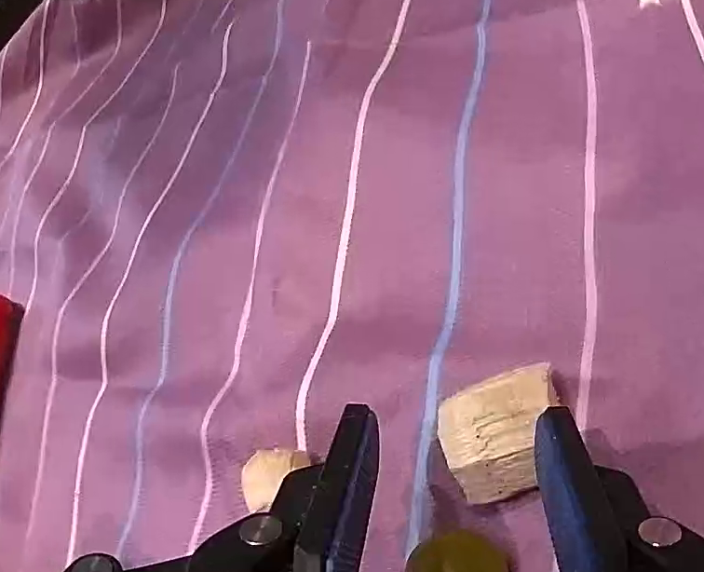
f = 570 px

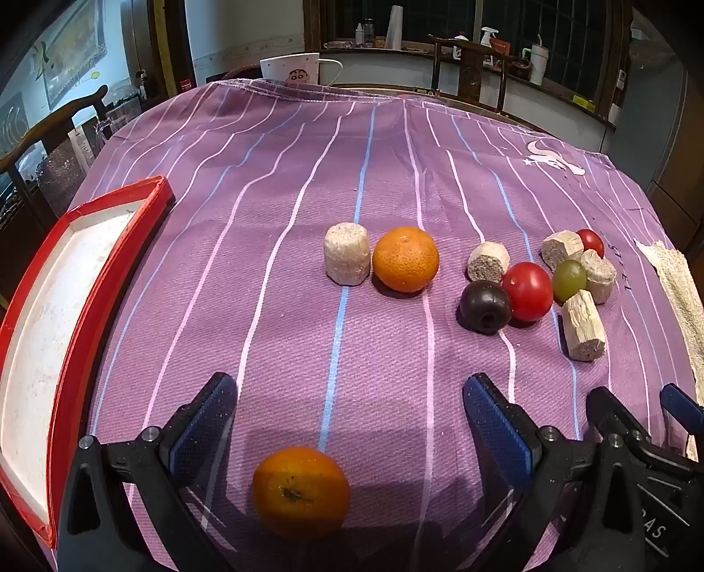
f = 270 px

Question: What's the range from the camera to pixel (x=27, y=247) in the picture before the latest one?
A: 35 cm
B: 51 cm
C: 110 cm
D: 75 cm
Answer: A

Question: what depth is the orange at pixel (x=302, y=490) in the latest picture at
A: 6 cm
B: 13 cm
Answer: A

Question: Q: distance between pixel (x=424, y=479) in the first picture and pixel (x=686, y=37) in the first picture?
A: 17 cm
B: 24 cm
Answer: A

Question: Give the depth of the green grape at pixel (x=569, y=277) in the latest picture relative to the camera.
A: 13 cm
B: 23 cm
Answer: A

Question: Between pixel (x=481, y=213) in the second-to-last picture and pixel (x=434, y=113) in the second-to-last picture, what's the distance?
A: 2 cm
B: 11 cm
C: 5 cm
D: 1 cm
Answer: C

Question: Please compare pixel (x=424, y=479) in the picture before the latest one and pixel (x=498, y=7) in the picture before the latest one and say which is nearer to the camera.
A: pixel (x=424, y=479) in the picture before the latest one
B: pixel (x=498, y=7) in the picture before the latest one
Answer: A

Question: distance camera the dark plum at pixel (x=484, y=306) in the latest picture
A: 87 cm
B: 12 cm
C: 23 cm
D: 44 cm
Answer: B

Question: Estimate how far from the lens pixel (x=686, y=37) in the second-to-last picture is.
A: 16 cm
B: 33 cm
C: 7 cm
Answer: A

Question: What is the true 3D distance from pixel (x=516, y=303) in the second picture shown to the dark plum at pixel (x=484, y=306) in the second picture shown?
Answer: 2 cm

